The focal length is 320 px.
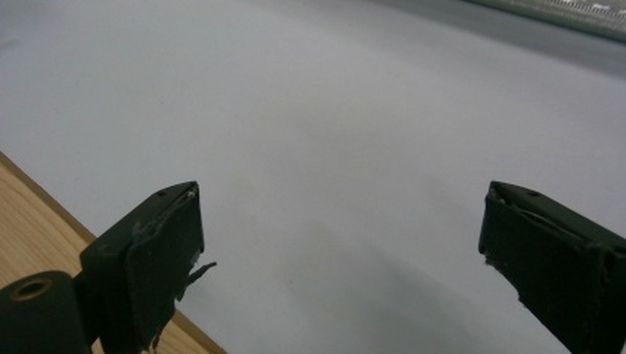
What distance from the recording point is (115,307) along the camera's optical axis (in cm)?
6.1

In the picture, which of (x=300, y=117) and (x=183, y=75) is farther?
(x=183, y=75)

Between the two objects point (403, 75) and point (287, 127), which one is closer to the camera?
point (287, 127)

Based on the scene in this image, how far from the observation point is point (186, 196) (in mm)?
84

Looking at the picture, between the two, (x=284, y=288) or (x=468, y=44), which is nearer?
(x=284, y=288)

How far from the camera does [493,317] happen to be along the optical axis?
12.5cm

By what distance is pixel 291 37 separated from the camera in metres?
0.222

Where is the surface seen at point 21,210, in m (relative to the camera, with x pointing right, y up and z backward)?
(-0.142, -0.016, -0.156)

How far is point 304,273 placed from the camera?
5.24 inches

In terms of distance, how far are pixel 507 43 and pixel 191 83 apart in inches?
8.23

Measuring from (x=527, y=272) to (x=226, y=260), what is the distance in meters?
0.108

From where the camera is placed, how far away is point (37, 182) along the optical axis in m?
0.163

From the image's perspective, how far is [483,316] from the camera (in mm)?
125

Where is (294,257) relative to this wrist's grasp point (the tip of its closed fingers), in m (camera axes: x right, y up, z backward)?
(-0.016, -0.026, -0.025)

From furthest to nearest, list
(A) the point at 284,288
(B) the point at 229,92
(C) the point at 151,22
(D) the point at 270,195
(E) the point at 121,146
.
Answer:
(C) the point at 151,22
(B) the point at 229,92
(E) the point at 121,146
(D) the point at 270,195
(A) the point at 284,288

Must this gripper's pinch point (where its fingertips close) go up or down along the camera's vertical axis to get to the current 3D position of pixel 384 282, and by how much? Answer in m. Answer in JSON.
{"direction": "down", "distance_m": 0.035}

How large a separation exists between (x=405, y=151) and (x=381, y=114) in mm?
28

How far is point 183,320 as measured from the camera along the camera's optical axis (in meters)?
0.126

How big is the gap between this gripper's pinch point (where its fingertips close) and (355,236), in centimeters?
3.6

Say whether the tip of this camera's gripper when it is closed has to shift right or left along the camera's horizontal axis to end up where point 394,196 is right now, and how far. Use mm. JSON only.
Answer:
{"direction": "right", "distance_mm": 30}

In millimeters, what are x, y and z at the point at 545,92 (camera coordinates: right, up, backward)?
(138, 50, -187)

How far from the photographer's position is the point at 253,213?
0.487 feet

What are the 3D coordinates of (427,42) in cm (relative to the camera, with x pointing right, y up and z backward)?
(7.8, 9.2, -21.5)

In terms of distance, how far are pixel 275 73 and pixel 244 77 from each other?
2.0cm

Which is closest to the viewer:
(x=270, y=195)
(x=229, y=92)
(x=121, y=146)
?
(x=270, y=195)

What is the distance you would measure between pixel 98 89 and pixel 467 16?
10.03 inches
